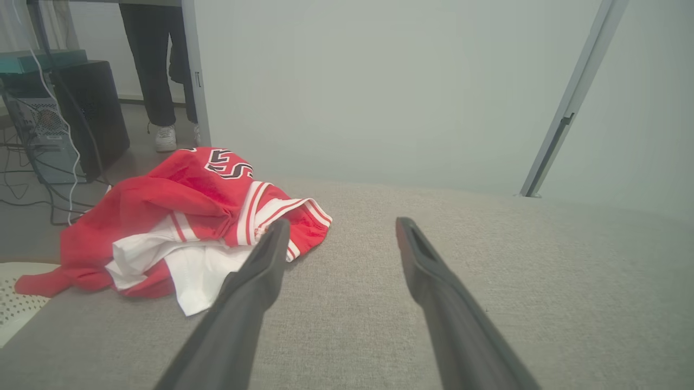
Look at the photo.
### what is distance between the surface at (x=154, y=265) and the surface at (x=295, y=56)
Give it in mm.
About 563 mm.

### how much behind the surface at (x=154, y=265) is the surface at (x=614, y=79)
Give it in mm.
About 458 mm.

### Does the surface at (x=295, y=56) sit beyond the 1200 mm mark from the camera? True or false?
False.

